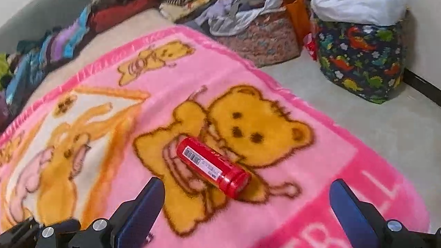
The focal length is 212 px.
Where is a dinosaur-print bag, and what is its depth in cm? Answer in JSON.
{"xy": [362, 58], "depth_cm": 85.6}
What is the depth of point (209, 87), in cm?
33.1
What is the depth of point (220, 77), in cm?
35.2
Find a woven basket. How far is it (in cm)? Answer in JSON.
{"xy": [262, 38], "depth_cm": 119.5}
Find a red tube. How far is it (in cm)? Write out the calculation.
Pixel: (212, 167)
Edges: (203, 177), (220, 154)
Apparent span = √((220 - 203)² + (177 - 154)²) = 29 px
Real span ≈ 3.1 cm
Depth = focal length × real span / apparent span = 212 × 3.1 / 29 = 22.7 cm
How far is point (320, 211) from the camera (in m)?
0.191
